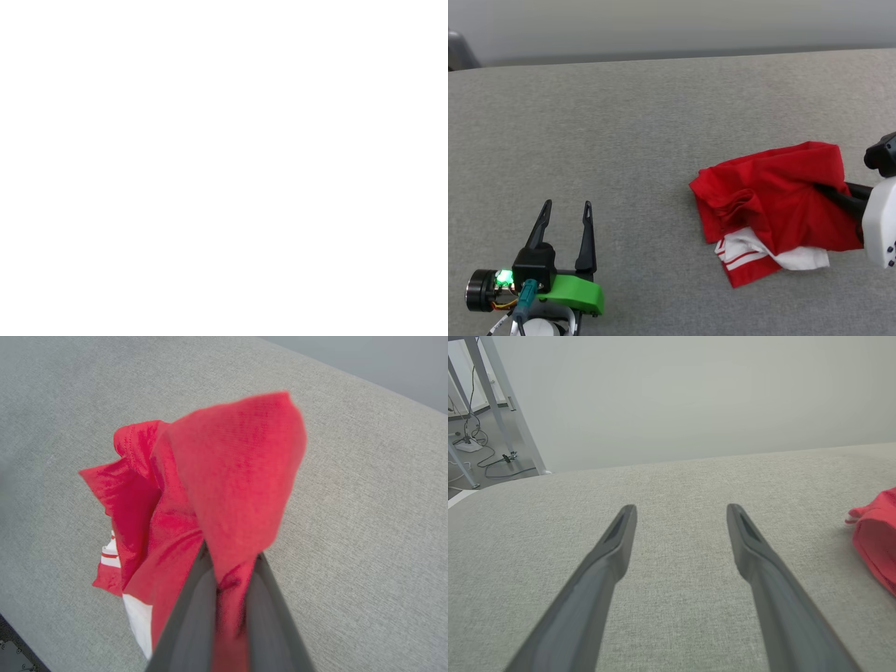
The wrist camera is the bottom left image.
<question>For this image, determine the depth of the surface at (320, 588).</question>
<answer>20.7 cm</answer>
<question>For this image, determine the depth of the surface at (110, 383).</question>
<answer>31.3 cm</answer>
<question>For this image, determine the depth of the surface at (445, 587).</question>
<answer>20.3 cm</answer>
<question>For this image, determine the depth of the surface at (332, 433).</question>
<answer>26.9 cm</answer>
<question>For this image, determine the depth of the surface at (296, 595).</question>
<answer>20.7 cm</answer>
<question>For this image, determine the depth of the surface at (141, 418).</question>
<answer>28.5 cm</answer>
